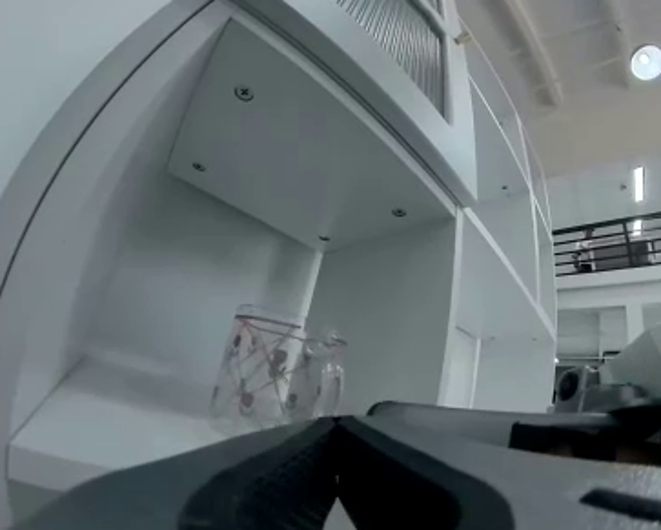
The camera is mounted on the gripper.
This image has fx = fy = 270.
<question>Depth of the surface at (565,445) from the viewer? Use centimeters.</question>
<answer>Depth: 7.3 centimeters.</answer>
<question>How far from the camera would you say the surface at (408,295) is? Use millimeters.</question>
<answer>Close to 280 millimeters.</answer>
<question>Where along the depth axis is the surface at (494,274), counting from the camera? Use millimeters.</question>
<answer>It's roughly 398 millimeters from the lens.</answer>
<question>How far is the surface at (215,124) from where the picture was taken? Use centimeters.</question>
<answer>22.0 centimeters, roughly.</answer>
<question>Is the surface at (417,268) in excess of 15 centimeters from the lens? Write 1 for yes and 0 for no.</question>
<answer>1</answer>
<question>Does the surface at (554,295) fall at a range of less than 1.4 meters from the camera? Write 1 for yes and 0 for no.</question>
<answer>1</answer>
